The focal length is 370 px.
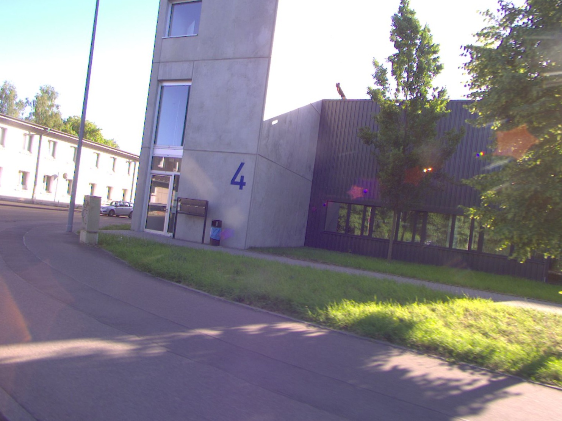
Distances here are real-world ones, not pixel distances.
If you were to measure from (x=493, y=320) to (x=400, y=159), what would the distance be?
8323 mm

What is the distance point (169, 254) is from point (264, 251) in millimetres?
4654

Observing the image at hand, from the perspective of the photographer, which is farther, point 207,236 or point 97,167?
point 97,167

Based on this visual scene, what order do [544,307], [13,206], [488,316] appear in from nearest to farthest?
[488,316] < [544,307] < [13,206]

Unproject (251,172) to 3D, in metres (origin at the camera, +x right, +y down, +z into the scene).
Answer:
(-1.12, -1.34, 13.90)

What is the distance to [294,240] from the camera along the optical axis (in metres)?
18.5

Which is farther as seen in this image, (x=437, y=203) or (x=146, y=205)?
(x=437, y=203)

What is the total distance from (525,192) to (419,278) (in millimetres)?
5902

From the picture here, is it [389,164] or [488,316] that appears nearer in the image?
[488,316]

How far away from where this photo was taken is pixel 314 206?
20179 mm

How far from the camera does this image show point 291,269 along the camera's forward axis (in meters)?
9.58

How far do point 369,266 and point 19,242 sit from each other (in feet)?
33.8

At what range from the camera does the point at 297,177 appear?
1805 cm

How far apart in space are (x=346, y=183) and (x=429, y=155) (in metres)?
6.63

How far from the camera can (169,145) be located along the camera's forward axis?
17085 millimetres

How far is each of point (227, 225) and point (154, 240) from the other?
2796 mm

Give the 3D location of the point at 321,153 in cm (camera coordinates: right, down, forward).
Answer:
(217, -297, 2025)

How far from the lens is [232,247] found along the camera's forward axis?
14.0 m

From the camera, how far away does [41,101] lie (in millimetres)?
65083

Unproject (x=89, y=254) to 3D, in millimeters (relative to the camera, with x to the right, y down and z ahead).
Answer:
(-4954, 1090, 9580)

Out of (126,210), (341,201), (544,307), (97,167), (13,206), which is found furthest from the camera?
(97,167)

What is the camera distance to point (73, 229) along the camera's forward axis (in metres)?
16.4

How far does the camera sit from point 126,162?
4201 centimetres
